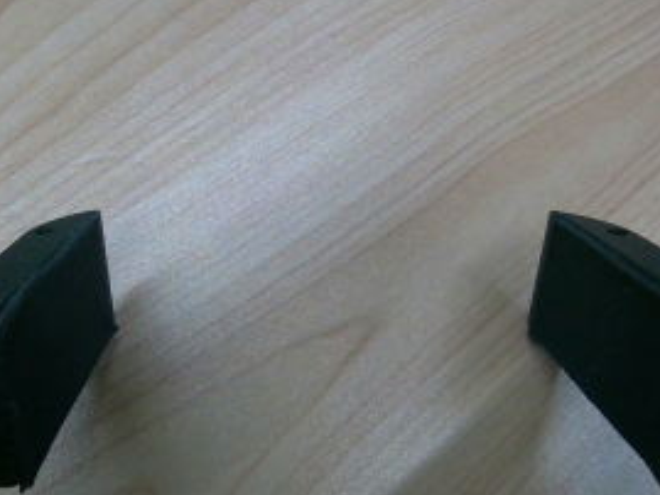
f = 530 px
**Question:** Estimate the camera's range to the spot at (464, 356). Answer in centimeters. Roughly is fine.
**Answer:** Approximately 10 centimeters

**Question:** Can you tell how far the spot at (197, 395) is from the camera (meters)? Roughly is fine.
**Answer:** Approximately 0.09 meters

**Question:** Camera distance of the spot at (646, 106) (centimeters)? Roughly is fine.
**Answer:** Approximately 13 centimeters

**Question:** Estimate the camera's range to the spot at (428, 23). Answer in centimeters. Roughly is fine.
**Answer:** Approximately 14 centimeters

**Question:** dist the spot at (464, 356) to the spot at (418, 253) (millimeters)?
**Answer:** Approximately 22 millimeters

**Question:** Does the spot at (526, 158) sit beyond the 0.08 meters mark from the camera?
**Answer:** Yes

